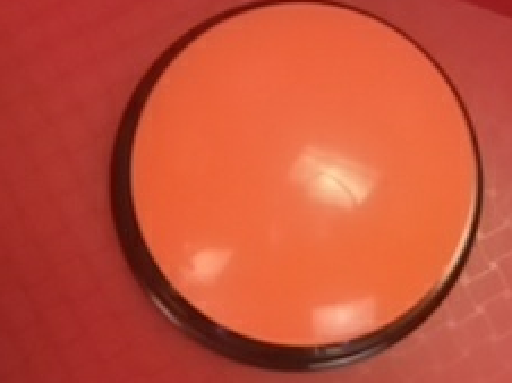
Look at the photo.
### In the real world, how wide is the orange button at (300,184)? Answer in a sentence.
I'd put it at 7.3 cm.

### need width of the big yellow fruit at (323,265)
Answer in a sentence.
I can't see the big yellow fruit here.

